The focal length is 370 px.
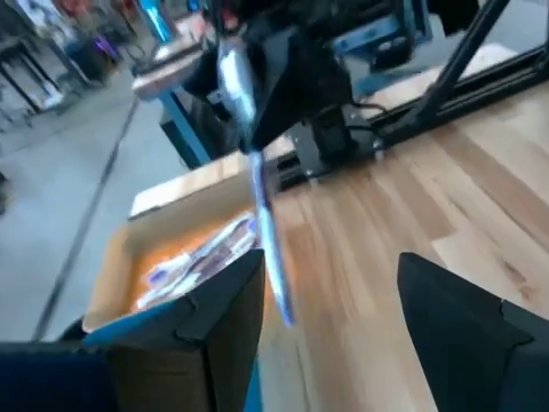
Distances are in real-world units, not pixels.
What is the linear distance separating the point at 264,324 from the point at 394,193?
0.783 feet

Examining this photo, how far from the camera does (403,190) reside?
1.600ft

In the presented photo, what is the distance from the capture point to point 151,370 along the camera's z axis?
39 millimetres

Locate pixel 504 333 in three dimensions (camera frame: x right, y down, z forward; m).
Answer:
(0.038, 0.021, 0.058)

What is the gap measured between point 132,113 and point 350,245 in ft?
13.946

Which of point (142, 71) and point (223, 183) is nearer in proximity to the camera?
point (223, 183)

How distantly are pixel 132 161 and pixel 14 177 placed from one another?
68.24 inches

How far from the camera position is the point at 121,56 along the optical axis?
529.6cm

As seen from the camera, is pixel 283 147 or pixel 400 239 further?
pixel 283 147

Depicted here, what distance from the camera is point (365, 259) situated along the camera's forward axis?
430mm

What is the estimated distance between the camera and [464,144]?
1.648ft

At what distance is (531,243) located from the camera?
35.6 cm

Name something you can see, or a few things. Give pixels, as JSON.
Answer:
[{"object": "toothbrush", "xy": [262, 223]}]

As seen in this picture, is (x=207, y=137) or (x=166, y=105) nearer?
(x=166, y=105)

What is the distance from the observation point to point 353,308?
389 mm

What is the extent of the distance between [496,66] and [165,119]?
183.0cm

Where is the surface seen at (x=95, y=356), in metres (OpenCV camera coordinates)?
(-0.017, 0.014, 0.036)

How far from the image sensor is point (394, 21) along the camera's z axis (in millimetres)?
225
